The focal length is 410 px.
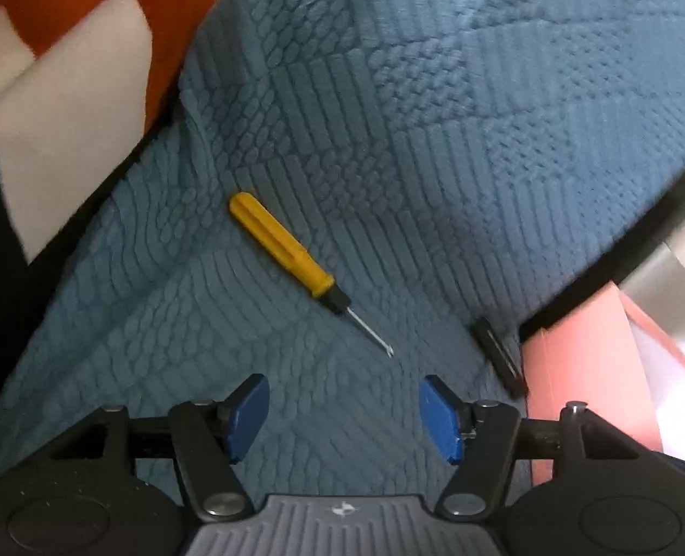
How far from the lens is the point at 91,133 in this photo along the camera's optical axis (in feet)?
0.579

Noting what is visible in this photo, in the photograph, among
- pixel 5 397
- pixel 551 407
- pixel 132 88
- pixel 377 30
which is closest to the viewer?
pixel 5 397

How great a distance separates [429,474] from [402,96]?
26.0 cm

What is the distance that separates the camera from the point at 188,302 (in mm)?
249

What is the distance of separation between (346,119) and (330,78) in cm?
3.2

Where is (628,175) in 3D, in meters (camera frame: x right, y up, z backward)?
(0.229, 0.086, -0.262)

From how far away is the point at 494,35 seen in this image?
0.215 meters

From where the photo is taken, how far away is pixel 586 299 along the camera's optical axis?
1.137ft

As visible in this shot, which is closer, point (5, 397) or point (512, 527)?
point (512, 527)

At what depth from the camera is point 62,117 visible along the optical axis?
0.475ft

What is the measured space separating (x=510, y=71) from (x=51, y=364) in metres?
0.333

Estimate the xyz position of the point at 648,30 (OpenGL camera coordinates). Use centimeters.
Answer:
(21.4, 17.9, -18.5)

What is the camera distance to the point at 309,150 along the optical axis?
28.0cm

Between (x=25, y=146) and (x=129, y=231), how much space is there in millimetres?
110

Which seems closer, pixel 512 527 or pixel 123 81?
pixel 512 527

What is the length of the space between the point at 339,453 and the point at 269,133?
21.9cm

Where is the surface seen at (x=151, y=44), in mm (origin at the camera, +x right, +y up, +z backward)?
(-110, 136, -189)

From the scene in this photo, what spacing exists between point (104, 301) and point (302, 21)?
0.210 meters

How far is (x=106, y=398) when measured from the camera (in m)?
0.187

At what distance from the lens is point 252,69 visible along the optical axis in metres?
0.237

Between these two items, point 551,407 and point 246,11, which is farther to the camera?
point 551,407

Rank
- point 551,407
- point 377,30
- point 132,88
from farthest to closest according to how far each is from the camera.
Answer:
1. point 551,407
2. point 377,30
3. point 132,88

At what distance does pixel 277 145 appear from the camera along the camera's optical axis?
0.909ft
